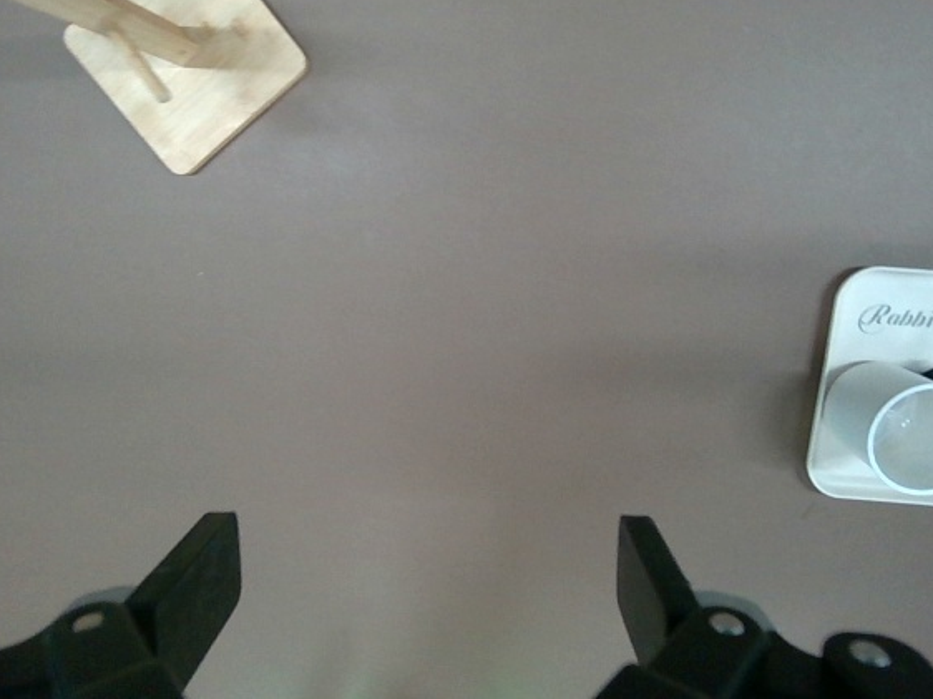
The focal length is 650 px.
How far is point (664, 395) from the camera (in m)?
0.605
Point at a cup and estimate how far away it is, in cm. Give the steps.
Pixel: (918, 429)
Edges: (907, 493), (909, 371)
Span in pixels = sqrt((909 - 907)**2 + (493 - 371)**2) = 122 px
Real span ~ 10.1 cm
Distance from the camera = focal length * real span / span in pixels = 650 * 10.1 / 122 = 53.8 cm
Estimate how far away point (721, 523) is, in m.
0.625
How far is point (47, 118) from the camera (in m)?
0.587
